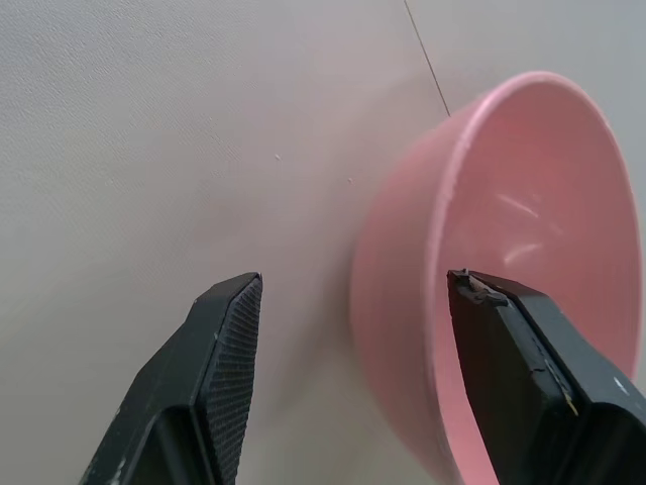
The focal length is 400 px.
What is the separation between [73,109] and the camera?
0.334 feet

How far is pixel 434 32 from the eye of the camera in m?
0.178

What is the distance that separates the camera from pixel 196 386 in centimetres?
6.1

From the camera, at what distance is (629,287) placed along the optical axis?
0.165 m

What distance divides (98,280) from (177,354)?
50 mm

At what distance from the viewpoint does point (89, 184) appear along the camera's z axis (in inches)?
4.04

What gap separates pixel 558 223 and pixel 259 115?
0.449 ft

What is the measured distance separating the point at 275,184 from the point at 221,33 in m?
0.050

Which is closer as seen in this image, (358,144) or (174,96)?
(174,96)

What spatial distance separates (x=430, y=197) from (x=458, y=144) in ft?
0.046

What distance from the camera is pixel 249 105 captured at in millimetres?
129

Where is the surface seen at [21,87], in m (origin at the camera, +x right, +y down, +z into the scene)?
(-0.071, -0.038, 0.096)

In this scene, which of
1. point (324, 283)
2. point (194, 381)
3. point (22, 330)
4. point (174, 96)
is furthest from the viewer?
point (324, 283)

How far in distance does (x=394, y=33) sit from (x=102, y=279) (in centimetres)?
14.9

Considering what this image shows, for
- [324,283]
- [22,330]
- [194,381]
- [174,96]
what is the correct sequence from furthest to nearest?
[324,283] > [174,96] > [22,330] > [194,381]

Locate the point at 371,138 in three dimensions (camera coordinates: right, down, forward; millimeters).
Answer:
(22, -41, 158)

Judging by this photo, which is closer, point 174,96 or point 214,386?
point 214,386

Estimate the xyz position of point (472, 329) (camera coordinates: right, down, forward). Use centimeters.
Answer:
(3.3, 1.8, 8.3)

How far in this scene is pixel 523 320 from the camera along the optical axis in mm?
70

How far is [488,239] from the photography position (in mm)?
174

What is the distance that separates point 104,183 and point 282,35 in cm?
7.8

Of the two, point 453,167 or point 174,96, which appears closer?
point 453,167

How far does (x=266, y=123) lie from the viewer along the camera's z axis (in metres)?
0.132
